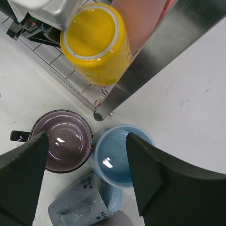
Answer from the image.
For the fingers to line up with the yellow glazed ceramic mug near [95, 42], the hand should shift 0.9 centimetres right.
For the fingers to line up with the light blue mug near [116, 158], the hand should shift 4.5 centimetres right.
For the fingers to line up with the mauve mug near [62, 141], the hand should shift 4.6 centimetres left.
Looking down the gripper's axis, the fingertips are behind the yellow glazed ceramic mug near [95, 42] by 12.7 centimetres.
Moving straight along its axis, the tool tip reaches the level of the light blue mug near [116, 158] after 4.8 centimetres.
